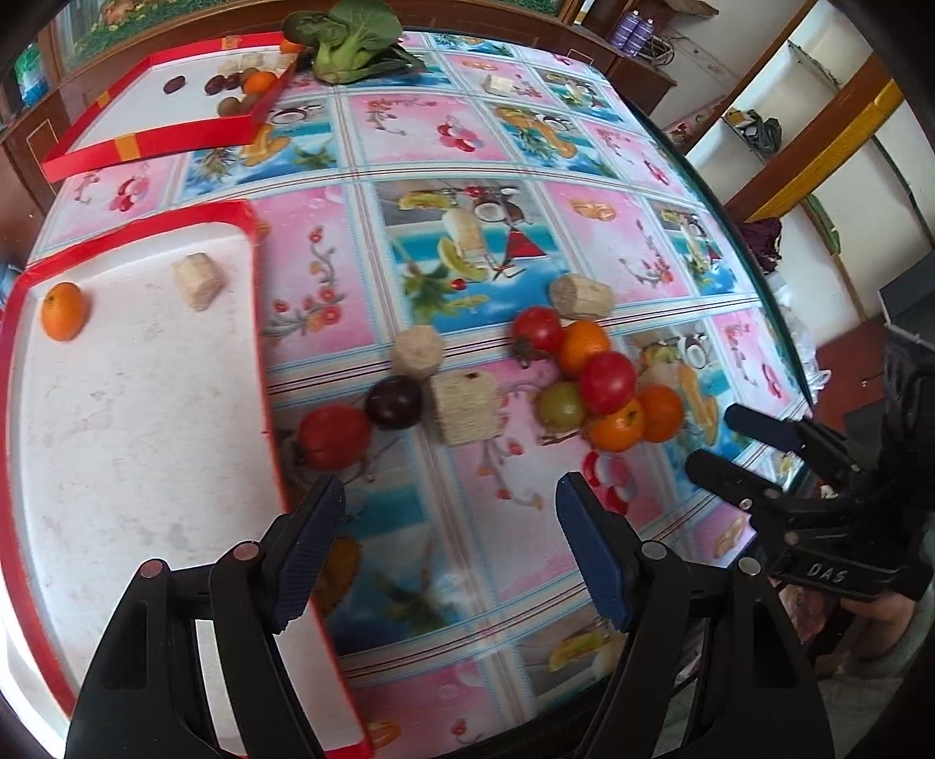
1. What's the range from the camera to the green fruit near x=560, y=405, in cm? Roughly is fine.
~18 centimeters.
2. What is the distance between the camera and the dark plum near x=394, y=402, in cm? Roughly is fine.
~16 centimeters.
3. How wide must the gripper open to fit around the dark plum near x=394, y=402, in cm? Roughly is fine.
~3 centimeters.
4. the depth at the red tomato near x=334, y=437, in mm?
~142 millimeters.
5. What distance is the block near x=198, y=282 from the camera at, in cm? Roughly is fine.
~14 centimeters.
